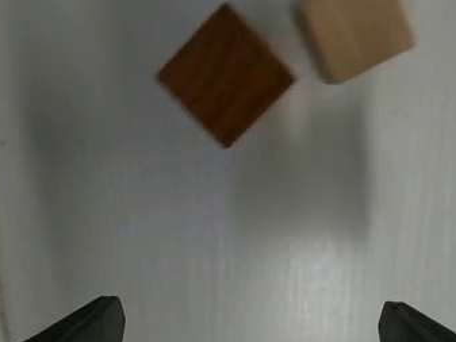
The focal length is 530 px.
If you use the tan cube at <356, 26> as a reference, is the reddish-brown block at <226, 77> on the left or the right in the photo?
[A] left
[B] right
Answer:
A
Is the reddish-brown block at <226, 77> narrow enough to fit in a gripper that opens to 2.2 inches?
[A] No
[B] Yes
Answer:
B
